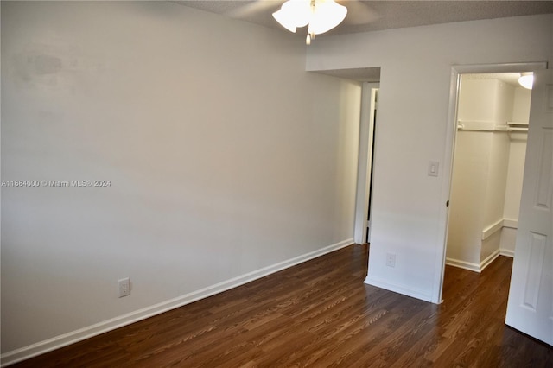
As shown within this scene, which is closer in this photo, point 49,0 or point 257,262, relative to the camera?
point 49,0

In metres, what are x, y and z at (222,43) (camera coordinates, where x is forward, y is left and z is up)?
(3.24, 0.44, 1.15)

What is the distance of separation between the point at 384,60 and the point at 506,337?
244 cm

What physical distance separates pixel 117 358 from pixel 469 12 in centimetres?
338

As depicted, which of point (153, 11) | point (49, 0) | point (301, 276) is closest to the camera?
point (49, 0)

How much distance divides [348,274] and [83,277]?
2.52 meters

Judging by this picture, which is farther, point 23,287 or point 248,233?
point 248,233

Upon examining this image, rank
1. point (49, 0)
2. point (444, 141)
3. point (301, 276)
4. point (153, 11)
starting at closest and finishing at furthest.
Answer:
point (49, 0) → point (153, 11) → point (444, 141) → point (301, 276)

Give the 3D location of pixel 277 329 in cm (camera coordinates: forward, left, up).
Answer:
(290, -1, -107)

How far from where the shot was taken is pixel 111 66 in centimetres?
258

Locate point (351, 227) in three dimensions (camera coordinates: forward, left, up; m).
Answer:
(5.14, -0.97, -0.57)

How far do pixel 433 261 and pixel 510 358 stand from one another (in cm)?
99

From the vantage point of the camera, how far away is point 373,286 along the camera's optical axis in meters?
3.80

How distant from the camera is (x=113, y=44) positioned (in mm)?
2576

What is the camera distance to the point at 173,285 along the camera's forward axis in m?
3.15

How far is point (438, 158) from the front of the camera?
3354 mm

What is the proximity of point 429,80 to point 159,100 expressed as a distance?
2214 millimetres

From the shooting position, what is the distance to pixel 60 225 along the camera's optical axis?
2451mm

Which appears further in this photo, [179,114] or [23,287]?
[179,114]

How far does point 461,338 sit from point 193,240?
215cm

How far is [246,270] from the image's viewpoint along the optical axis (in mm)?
3750

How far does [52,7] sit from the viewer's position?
2.28 meters

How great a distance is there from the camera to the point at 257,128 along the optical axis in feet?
11.9
